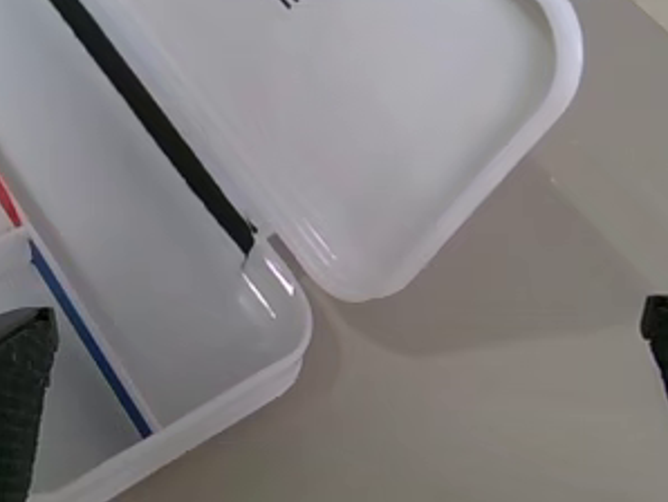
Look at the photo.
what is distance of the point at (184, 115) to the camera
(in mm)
239
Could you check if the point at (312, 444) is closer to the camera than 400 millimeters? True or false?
True
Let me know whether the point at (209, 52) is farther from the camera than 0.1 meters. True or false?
True
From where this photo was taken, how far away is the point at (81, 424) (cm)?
20.7
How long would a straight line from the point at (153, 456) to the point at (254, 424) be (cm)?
3.7
